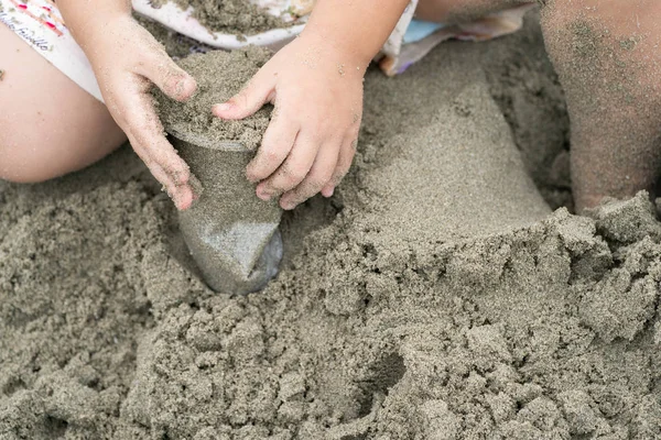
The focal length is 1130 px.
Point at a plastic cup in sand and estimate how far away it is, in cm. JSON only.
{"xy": [228, 217], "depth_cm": 61.5}
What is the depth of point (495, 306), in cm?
59.4
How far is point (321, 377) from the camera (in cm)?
61.0
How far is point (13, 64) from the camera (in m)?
0.674
